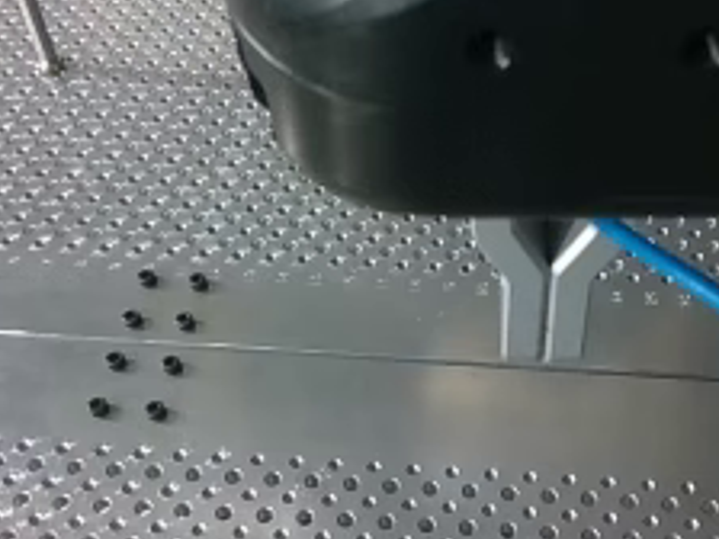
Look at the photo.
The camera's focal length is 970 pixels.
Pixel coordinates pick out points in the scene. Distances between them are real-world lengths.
From point (78, 290), how far is point (136, 328)? A rough figure will do.
5 centimetres.
Which lies at the greater depth: point (69, 120) or point (184, 518)?
Point (69, 120).
Work out whether point (351, 527) or point (78, 290) is the more distant one.
Point (78, 290).
does the camera sit more than 100 centimetres from point (479, 328)
No.
Let me know the depth of point (136, 328). A rough figure will do.
57 centimetres.
Tell me the distance from the viewpoint to point (345, 322). A rough figure will do.
56 centimetres.
Taking depth into account, what's the distance between point (351, 527) and point (479, 328)? A rough figure will do.
14 centimetres.
